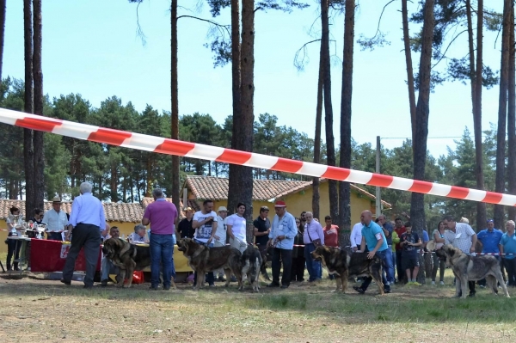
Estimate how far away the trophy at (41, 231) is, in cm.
1553.9
